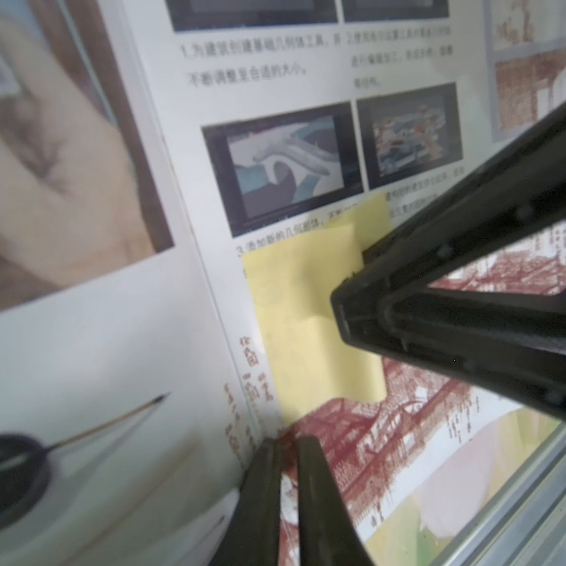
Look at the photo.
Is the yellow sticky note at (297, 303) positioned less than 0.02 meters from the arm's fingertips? No.
